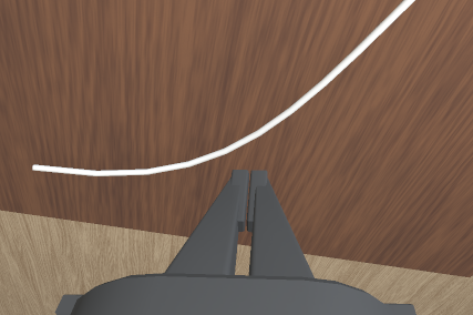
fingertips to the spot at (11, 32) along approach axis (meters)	0.11
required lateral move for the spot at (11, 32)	left
